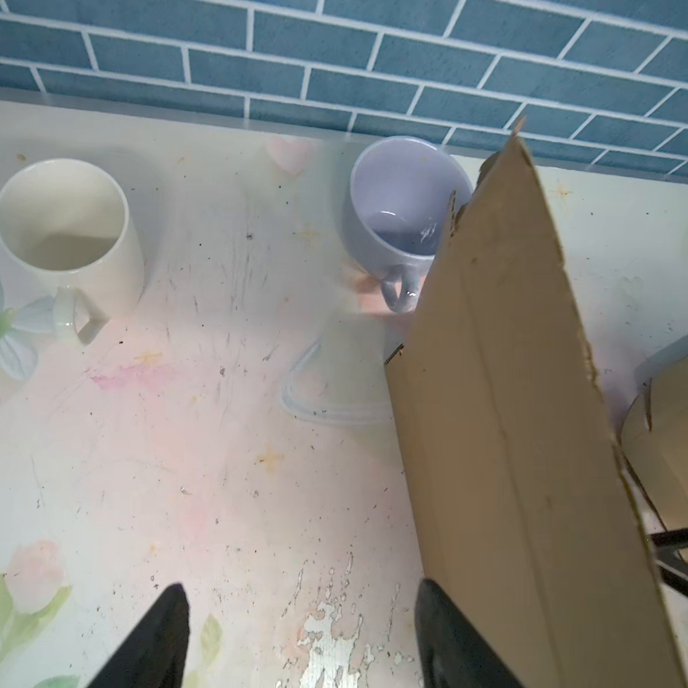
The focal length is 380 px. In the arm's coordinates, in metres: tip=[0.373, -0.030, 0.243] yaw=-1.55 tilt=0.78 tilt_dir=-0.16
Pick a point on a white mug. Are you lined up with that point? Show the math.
White mug: at (62, 221)
Going straight down, the gripper lands at: (242, 532)
Error right in the image ≈ -0.151 m
Error up in the image ≈ 0.221 m
Image right, in the arm's axes = (cos(yaw), sin(yaw)) = (cos(-1.55), sin(-1.55)) = (0.021, -1.000)
Image up, in the arm's axes = (-sin(yaw), cos(yaw)) = (1.000, 0.021)
Move = error right × image right + error up × image up = -0.151 × (0.021, -1.000) + 0.221 × (1.000, 0.021) = (0.218, 0.156) m
New position = tip + move = (0.373, -0.030) + (0.218, 0.156) = (0.591, 0.126) m
Distance to move = √(0.218² + 0.156²) = 0.268 m
Lined up (within 0.02 m)? 0.268 ≥ 0.02, so no
